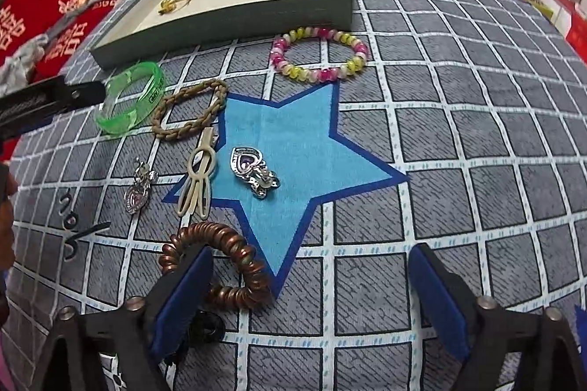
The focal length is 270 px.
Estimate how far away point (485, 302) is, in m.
0.065
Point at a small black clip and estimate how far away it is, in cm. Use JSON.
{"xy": [205, 327], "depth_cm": 10.5}
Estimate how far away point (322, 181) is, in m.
0.142
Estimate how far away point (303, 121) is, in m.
0.162
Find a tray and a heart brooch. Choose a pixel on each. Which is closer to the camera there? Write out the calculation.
Tray: pixel (229, 11), depth ≈ 18.8 cm
Heart brooch: pixel (253, 171), depth ≈ 13.9 cm
Depths: 13.9 < 18.8
Closer: heart brooch
